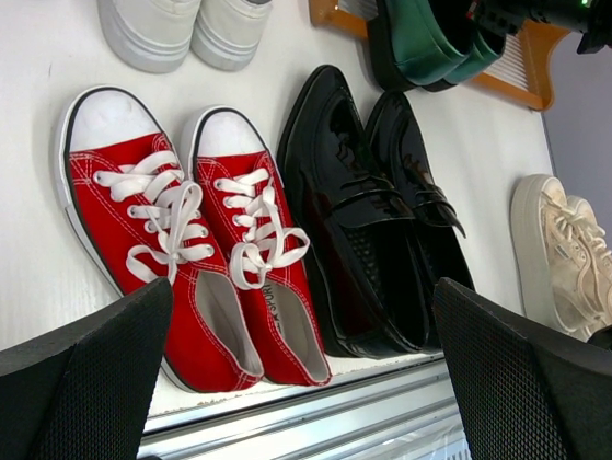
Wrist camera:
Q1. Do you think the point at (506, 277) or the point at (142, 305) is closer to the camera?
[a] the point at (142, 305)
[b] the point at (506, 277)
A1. [a]

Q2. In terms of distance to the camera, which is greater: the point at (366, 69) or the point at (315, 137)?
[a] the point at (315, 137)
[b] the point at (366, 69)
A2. [b]

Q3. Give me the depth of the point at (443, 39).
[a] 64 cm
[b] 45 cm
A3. [b]

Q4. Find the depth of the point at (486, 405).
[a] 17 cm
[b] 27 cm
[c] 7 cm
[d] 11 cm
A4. [d]

